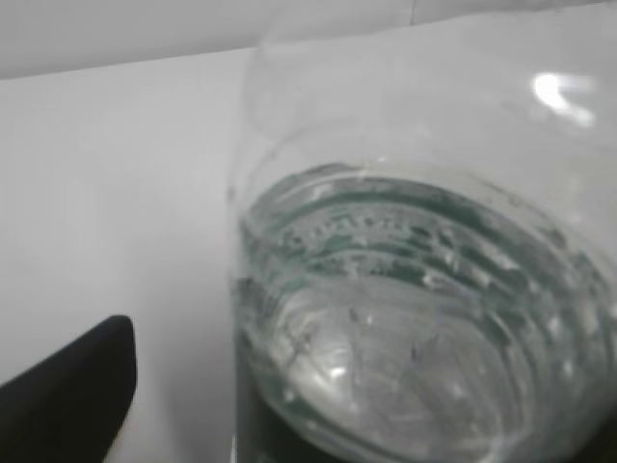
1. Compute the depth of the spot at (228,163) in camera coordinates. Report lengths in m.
Its depth is about 0.245 m.
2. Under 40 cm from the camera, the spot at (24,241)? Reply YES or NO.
YES
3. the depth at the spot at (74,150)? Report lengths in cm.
Somewhere near 22.6 cm.
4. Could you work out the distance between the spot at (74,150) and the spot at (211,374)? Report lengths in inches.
The distance is about 5.4 in.
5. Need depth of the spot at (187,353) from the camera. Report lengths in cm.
15.4 cm, roughly.
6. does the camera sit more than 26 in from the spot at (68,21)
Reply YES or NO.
NO
